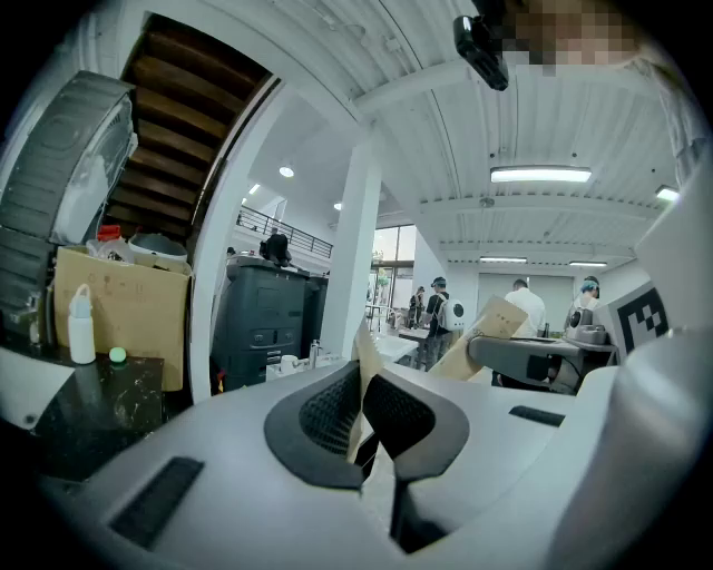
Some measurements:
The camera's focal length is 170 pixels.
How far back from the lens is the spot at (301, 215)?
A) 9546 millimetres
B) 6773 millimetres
B

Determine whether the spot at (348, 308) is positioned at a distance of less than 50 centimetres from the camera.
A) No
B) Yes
A

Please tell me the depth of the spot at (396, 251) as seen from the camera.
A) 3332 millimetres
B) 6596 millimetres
B

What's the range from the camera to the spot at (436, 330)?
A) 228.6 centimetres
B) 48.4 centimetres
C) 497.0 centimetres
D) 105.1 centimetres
A

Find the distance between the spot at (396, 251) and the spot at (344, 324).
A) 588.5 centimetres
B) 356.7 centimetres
A

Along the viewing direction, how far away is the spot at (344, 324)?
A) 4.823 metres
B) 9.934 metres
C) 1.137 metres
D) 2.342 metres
C

